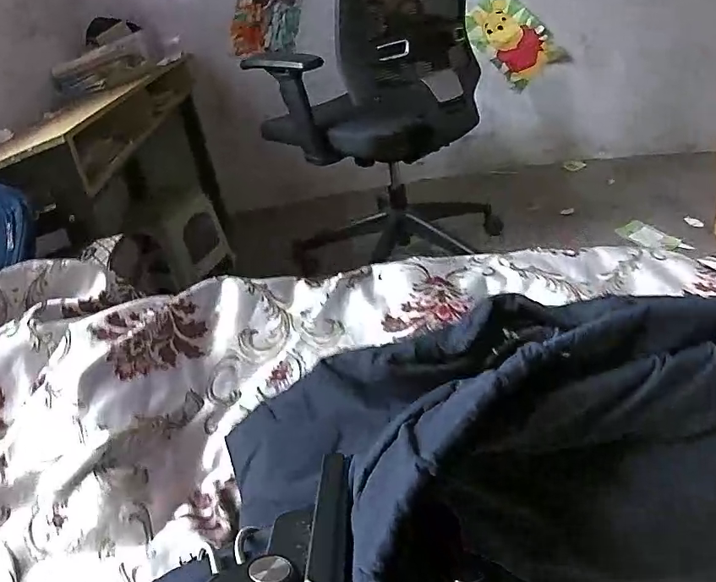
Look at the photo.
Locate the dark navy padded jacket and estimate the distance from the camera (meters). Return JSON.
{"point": [678, 423], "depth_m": 0.14}
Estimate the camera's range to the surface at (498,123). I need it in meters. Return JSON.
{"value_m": 2.02}
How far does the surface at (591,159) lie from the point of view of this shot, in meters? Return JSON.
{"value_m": 2.12}
